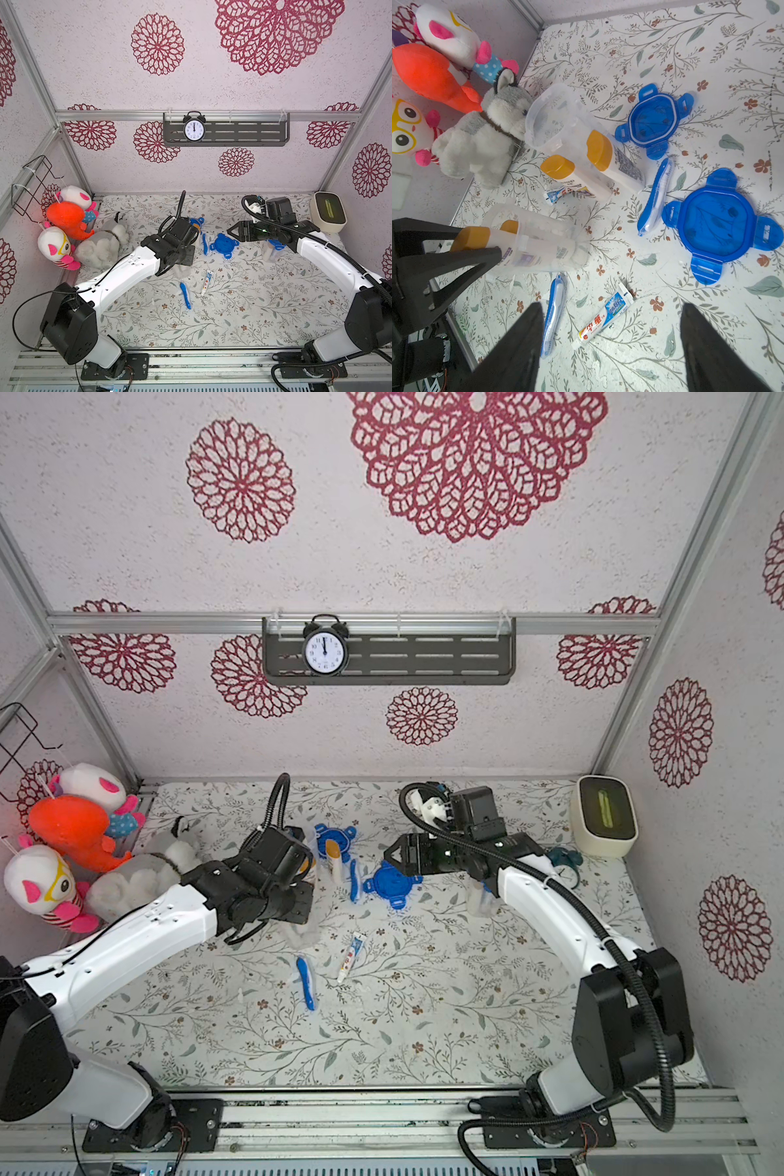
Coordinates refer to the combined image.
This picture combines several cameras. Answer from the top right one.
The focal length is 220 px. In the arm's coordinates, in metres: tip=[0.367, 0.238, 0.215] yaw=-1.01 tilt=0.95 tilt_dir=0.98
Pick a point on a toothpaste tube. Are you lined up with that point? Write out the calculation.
Toothpaste tube: at (603, 319)
Going straight down, the gripper lands at: (699, 297)
Gap right in the image ≈ -0.125 m
Gap up in the image ≈ -0.028 m
Image right, in the arm's axes = (cos(yaw), sin(yaw)) = (cos(-1.01), sin(-1.01)) = (0.532, -0.847)
Image up, in the arm's axes = (-sin(yaw), cos(yaw)) = (0.847, 0.532)
Move = gap right * image right + gap up * image up = -0.125 * (0.532, -0.847) + (-0.028) * (0.847, 0.532) = (-0.090, 0.091) m
New position = tip + move = (0.367, 0.238) + (-0.090, 0.091) = (0.277, 0.329) m
Distance to move = sqrt((-0.090)^2 + 0.091^2) = 0.128 m
Lined up (within 0.02 m)? 0.128 >= 0.02, so no
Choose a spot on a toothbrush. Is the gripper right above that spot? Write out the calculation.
Toothbrush: at (553, 312)
Going straight down, the gripper lands at: (699, 297)
Gap right in the image ≈ -0.217 m
Gap up in the image ≈ -0.026 m
Image right, in the arm's axes = (cos(yaw), sin(yaw)) = (cos(-1.01), sin(-1.01)) = (0.532, -0.847)
Image up, in the arm's axes = (-sin(yaw), cos(yaw)) = (0.847, 0.532)
Move = gap right * image right + gap up * image up = -0.217 * (0.532, -0.847) + (-0.026) * (0.847, 0.532) = (-0.137, 0.170) m
New position = tip + move = (0.367, 0.238) + (-0.137, 0.170) = (0.230, 0.408) m
Distance to move = sqrt((-0.137)^2 + 0.170^2) = 0.218 m
Lined up (within 0.02 m)? 0.218 >= 0.02, so no
